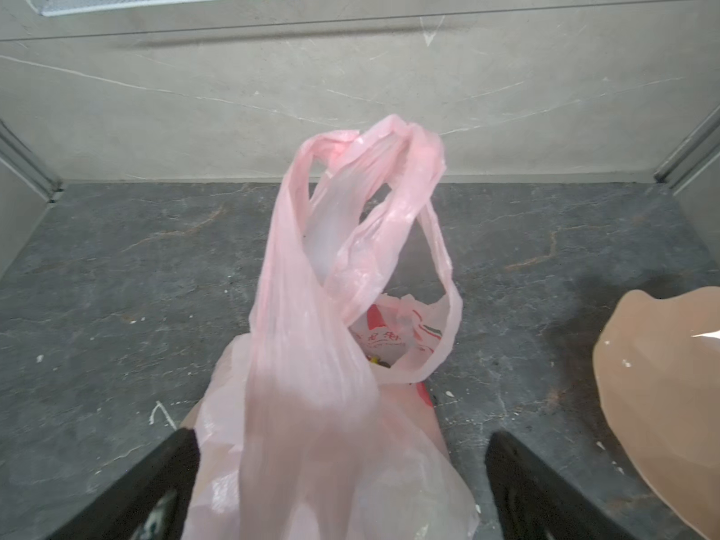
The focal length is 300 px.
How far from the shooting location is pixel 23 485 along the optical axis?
12.91 inches

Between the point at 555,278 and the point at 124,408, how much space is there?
0.607m

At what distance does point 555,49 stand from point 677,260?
0.330 meters

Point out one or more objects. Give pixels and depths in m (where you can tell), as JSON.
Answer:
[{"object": "peach plate", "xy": [701, 397], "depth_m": 0.364}, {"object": "loop handles", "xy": [351, 196]}, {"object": "bag", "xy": [327, 397]}]

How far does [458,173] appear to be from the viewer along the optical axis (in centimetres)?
56.7

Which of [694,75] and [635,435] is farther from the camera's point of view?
[694,75]

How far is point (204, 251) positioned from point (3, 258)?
395 millimetres

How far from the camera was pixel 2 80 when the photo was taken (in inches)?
17.57

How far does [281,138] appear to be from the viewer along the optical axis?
1.716 ft

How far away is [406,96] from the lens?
464mm

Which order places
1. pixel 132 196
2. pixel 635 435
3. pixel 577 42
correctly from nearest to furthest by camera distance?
pixel 635 435 → pixel 577 42 → pixel 132 196

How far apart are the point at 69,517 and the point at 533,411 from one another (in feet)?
1.751

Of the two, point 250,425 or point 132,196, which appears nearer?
point 250,425

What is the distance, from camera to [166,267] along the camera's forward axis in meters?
0.472

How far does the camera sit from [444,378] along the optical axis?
38.4cm

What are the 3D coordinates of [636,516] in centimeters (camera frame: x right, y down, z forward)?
(27.4, 22.9, 31.7)

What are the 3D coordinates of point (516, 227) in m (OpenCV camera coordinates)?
(0.248, -0.063, 0.497)

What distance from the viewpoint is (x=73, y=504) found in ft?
1.049
